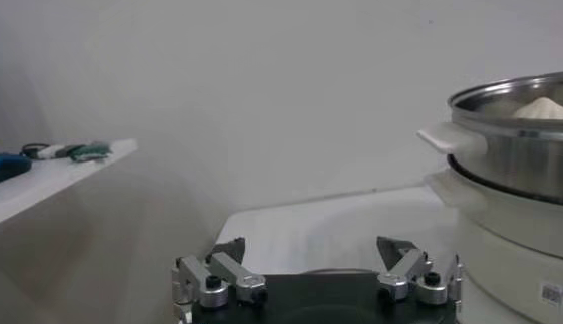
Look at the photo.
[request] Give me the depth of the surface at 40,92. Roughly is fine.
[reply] 69 centimetres
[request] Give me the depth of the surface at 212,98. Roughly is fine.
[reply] 67 centimetres
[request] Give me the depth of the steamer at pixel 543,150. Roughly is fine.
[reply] 26 centimetres
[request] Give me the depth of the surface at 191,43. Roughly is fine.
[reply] 64 centimetres
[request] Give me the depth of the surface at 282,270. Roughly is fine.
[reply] 50 centimetres
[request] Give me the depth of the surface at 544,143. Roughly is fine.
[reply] 26 centimetres
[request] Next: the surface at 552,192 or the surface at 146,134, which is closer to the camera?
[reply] the surface at 552,192
